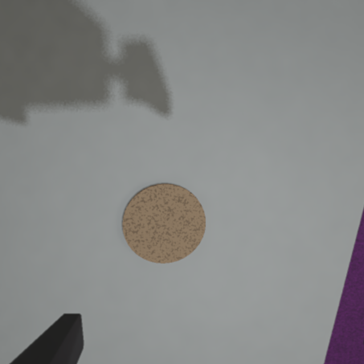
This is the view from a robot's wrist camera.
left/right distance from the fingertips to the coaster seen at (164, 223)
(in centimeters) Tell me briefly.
From here, 4.2 centimeters left.
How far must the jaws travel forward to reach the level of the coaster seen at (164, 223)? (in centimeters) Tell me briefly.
Around 24.6 centimeters forward.
